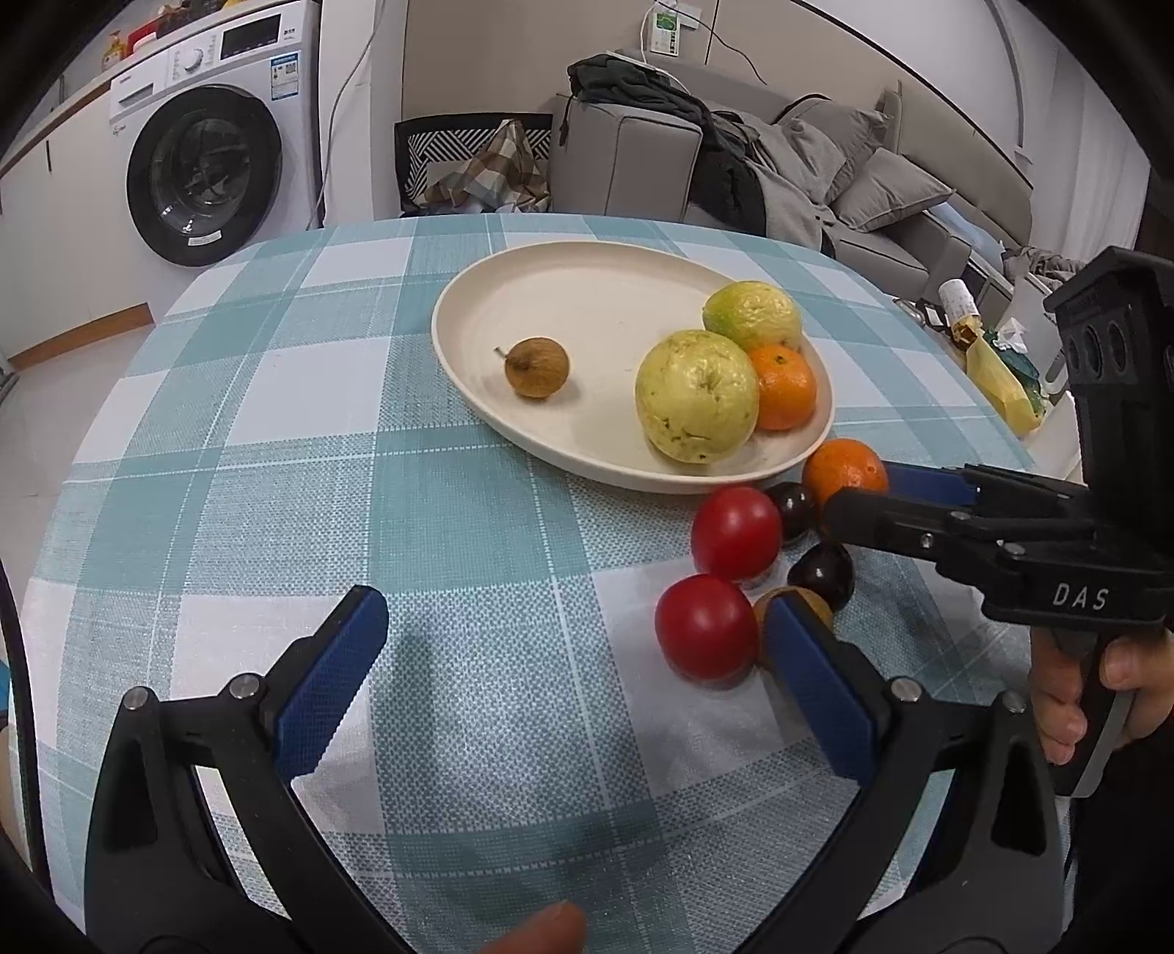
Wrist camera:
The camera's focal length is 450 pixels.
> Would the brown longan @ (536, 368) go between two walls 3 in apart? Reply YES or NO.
YES
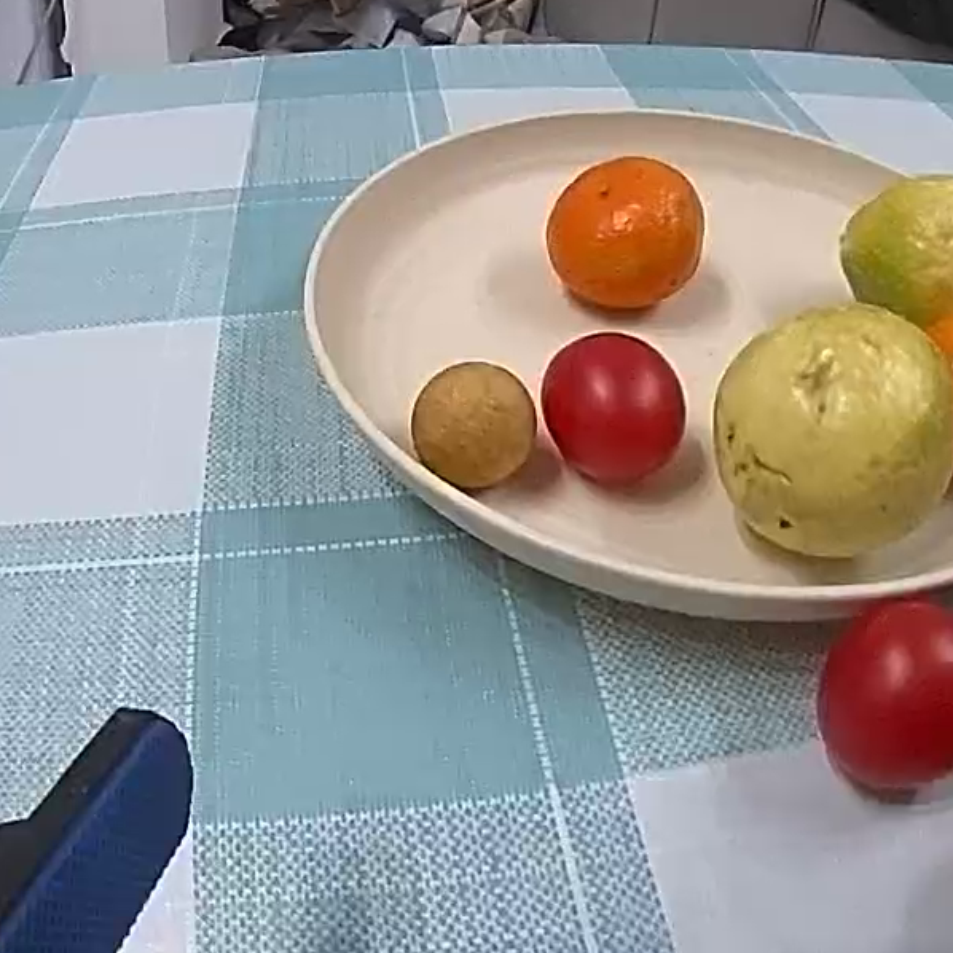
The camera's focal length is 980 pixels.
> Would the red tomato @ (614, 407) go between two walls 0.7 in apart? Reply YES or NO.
NO
